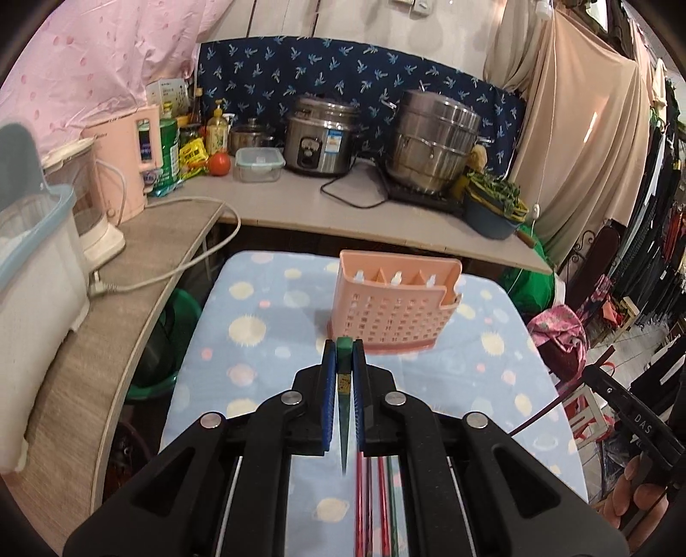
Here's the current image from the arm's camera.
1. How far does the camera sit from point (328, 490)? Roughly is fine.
0.24 m.
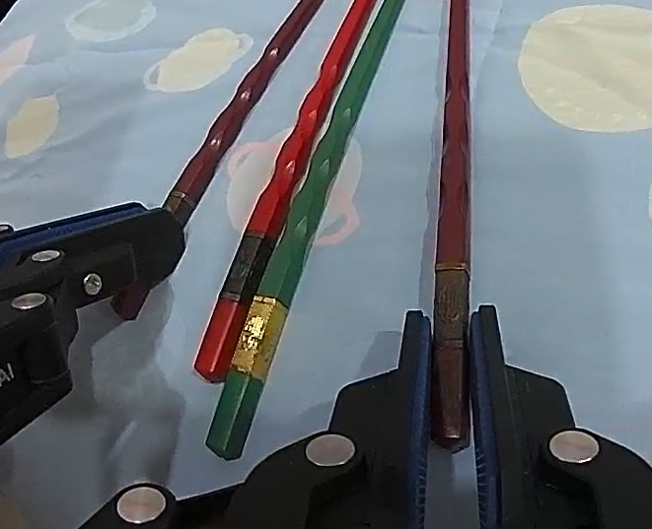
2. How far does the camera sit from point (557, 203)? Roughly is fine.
0.13 m.
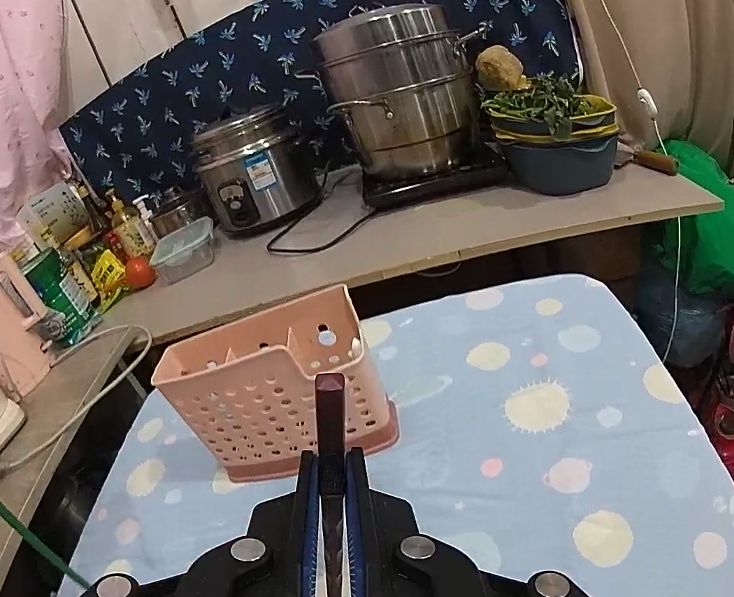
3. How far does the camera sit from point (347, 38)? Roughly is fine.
0.66 m.
